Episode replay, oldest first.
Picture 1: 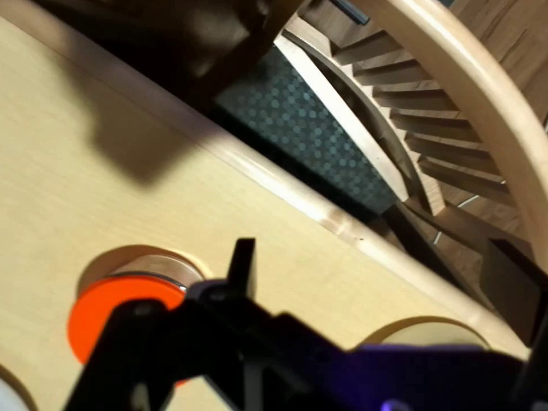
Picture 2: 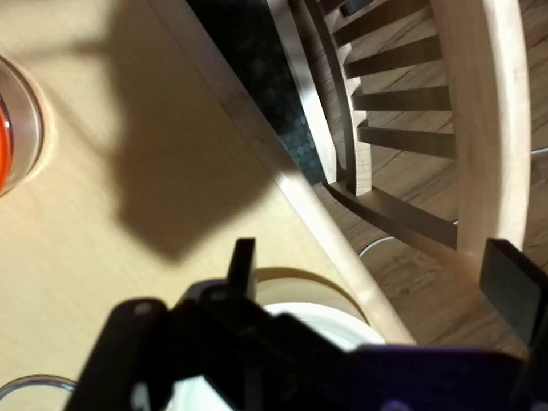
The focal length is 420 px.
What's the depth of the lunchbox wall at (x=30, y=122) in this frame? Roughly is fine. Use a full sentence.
The camera depth at the lunchbox wall at (x=30, y=122) is 358 millimetres.

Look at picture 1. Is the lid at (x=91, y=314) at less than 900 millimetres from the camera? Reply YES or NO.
YES

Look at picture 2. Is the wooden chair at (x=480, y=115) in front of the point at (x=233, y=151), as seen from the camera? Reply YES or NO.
YES

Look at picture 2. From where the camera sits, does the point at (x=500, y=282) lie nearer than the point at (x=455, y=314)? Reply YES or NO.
YES

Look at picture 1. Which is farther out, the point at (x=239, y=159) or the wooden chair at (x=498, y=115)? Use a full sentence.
In terms of distance to the camera, between the point at (x=239, y=159) and the wooden chair at (x=498, y=115) the larger belongs to the point at (x=239, y=159).

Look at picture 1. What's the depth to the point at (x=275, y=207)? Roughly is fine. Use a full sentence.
Relative to the camera, the point at (x=275, y=207) sits at a depth of 498 millimetres.

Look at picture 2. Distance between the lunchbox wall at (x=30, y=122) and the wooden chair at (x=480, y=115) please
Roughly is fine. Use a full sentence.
The segment joining the lunchbox wall at (x=30, y=122) and the wooden chair at (x=480, y=115) has a length of 368 millimetres.

